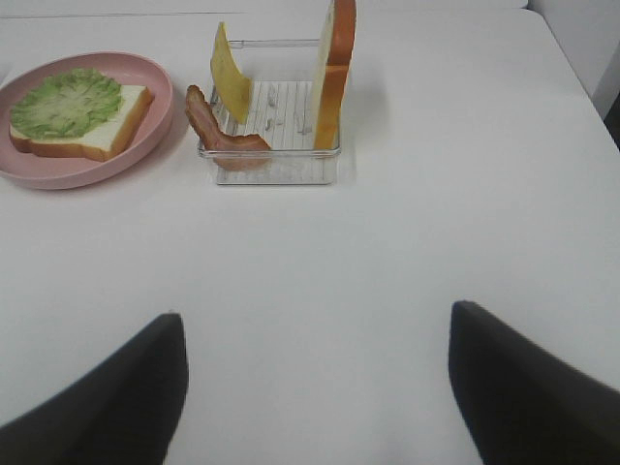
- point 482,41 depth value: 24.3 inches
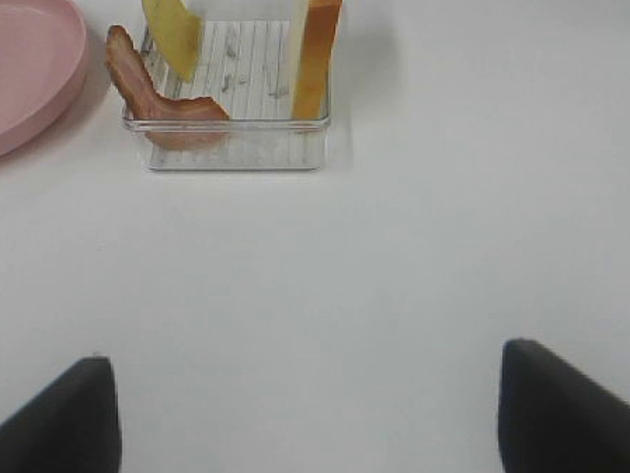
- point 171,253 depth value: 16.9 inches
